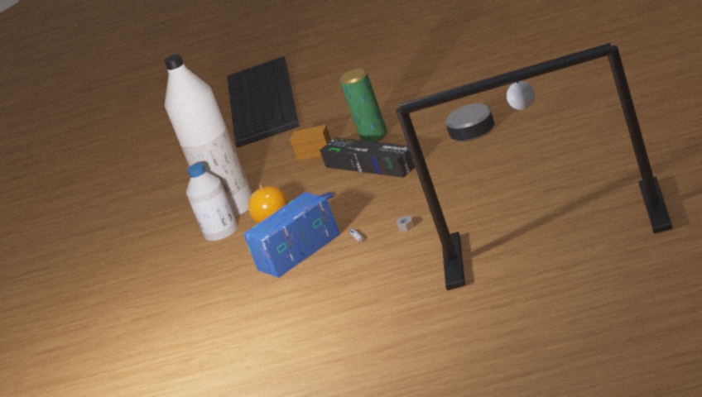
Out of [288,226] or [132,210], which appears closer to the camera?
[288,226]

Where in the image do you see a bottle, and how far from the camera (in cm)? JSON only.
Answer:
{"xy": [209, 203], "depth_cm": 317.1}

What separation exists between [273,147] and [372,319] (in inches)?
29.94

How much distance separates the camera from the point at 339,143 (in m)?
3.30

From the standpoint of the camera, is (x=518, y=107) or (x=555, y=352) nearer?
(x=555, y=352)

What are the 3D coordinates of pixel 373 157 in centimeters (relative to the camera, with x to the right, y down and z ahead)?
(4.1, -7.3, 321.0)

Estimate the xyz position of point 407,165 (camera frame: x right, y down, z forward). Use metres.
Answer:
(0.100, -0.059, 3.189)

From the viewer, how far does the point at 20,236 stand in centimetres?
348.9

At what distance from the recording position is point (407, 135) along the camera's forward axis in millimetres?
2752

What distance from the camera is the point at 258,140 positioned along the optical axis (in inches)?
138.74

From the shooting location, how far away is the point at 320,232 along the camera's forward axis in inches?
119.90

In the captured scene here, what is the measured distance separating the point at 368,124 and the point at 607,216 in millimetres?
634

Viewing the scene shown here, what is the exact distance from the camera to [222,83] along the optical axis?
12.618 ft

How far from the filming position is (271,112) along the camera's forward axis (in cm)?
359.2

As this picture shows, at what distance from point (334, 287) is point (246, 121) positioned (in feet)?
2.45

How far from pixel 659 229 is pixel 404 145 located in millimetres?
613

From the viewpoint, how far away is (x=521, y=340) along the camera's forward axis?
2609 millimetres

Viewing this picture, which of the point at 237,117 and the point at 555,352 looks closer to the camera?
the point at 555,352

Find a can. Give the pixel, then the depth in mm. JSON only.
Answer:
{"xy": [363, 105], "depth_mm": 3312}
